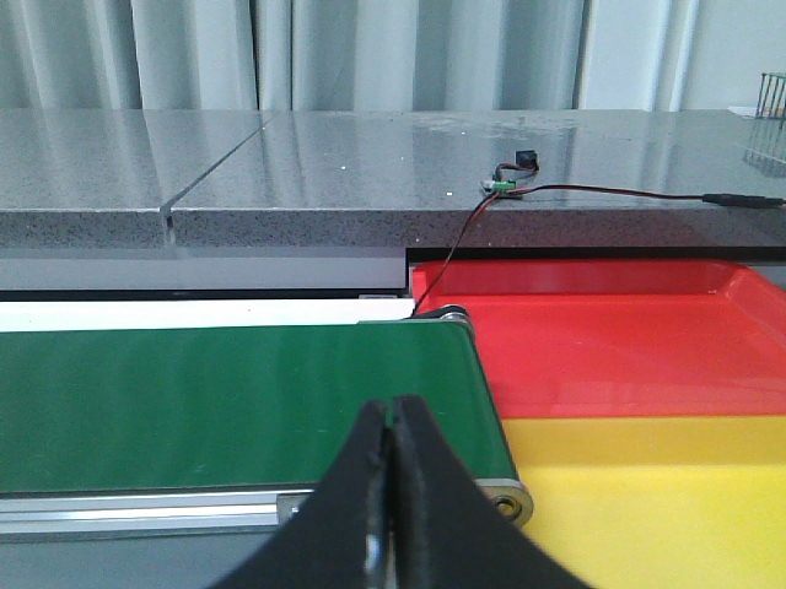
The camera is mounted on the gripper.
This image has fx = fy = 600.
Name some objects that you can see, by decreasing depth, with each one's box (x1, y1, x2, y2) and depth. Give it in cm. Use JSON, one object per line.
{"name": "metal wire rack", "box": [755, 72, 786, 119], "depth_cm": 108.5}
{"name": "small black electronic component", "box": [516, 150, 539, 172], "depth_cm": 70.1}
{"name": "red tray", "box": [422, 260, 786, 418], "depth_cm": 52.2}
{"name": "yellow panel", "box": [504, 416, 786, 589], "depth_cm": 34.8}
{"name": "green board", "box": [0, 321, 516, 493], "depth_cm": 32.2}

